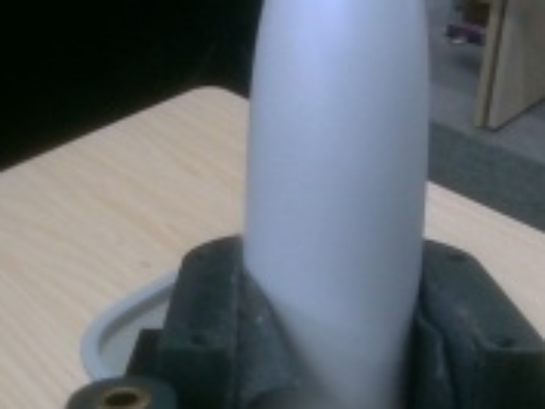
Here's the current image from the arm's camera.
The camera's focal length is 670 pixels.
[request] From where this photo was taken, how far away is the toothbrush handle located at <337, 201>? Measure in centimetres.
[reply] ~8.4 cm
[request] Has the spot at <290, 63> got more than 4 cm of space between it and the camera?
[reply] yep
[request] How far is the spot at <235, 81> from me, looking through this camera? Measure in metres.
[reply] ~1.384 m
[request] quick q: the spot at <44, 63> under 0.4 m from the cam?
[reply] nope
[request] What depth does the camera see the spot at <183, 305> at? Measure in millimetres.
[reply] ~81 mm
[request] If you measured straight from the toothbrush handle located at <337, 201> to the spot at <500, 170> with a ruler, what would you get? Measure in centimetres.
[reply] ~155.8 cm
